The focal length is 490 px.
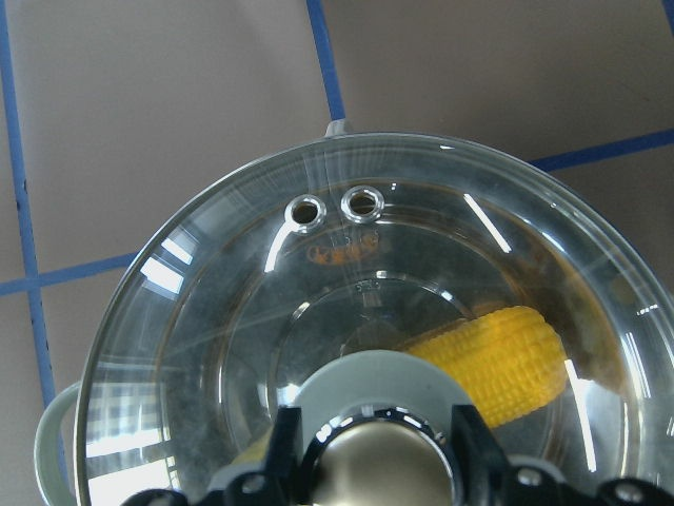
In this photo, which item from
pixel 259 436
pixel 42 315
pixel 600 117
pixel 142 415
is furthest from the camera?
pixel 42 315

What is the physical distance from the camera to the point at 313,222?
0.231 m

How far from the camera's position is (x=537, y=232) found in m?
0.208

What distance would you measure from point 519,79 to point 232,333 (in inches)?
9.99

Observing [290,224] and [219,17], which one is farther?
[219,17]

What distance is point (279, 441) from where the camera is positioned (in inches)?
5.23

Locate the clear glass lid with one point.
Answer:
(347,274)

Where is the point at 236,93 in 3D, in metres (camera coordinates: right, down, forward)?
(-0.077, -0.113, 0.352)

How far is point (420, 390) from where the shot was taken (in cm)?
15.1

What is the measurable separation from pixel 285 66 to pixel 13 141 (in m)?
0.215

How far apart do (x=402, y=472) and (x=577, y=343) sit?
0.128 metres

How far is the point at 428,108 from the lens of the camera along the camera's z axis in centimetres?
33.8

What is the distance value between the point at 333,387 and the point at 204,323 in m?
0.104

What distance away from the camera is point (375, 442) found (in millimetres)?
133

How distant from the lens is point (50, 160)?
14.25 inches

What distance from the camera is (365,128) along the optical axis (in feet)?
1.118

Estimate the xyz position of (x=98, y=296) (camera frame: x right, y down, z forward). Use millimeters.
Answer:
(-175, 34, 348)

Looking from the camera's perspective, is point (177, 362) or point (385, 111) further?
point (385, 111)
